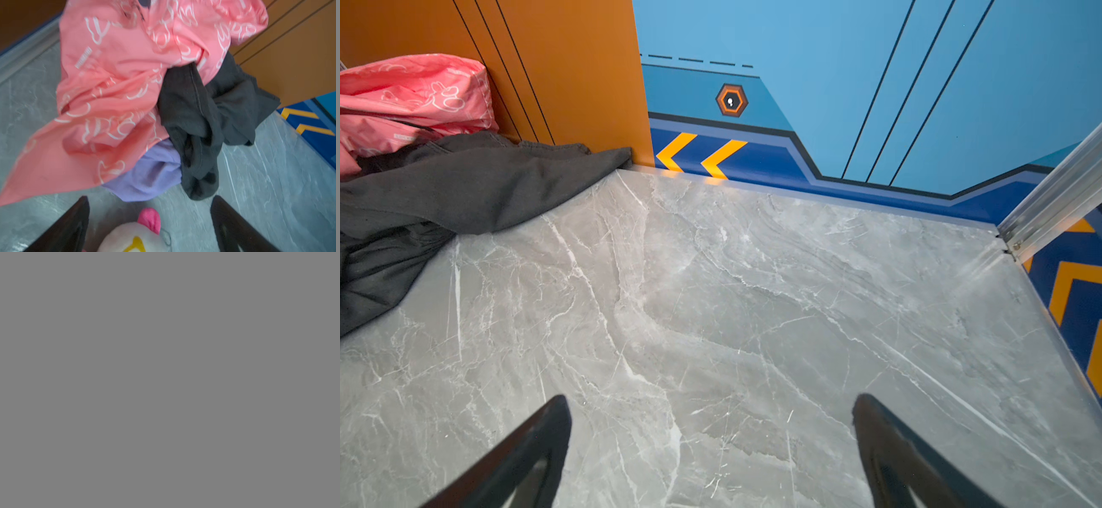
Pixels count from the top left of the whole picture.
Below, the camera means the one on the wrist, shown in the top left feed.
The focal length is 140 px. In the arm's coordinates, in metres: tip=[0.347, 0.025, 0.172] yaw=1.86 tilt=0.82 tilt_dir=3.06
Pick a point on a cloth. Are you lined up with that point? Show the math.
Cloth: pixel (149, 174)
Where the gripper would land, going straight down: (120, 185)
Gap right in the picture: about 0.045 m
Gap up in the picture: about 0.014 m
Picture right, in the arm's axes = (cos(yaw), sin(yaw)) = (cos(1.86), sin(1.86)) = (-0.285, 0.958)
Picture up, in the arm's axes = (-sin(yaw), cos(yaw)) = (-0.958, -0.285)
Move = gap right * picture right + gap up * picture up = 0.045 * (-0.285, 0.958) + 0.014 * (-0.958, -0.285) = (-0.026, 0.039) m
New position = tip + move = (0.347, 0.025) + (-0.026, 0.039) = (0.321, 0.064) m
Length of the move = sqrt((-0.026)^2 + 0.039^2) = 0.047 m
Lined up (within 0.02 m)? 0.047 >= 0.02, so no
